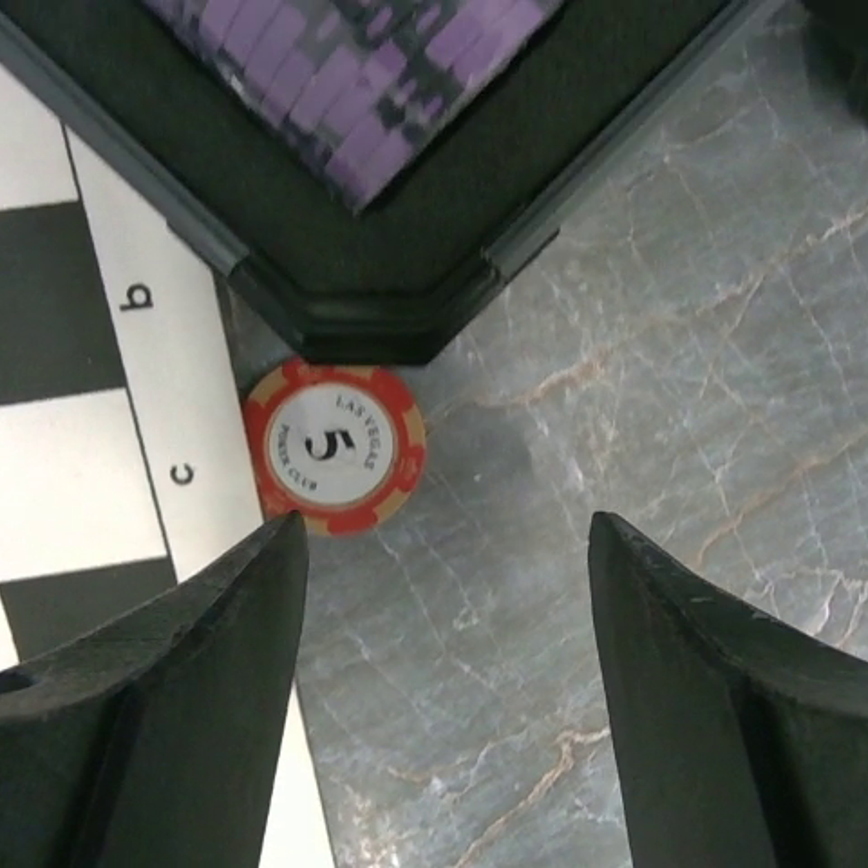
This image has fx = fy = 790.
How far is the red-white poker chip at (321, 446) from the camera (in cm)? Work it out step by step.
Actual span ≈ 3.7 cm
Edge pixels: (250, 446), (425, 446)
Span in pixels = 425 - 250 = 175 px
Distance = focal length · actual span / span in pixels = 790 · 3.7 / 175 = 16.7 cm
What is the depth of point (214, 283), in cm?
15.4
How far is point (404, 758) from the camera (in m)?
0.190
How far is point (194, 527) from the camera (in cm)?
16.7
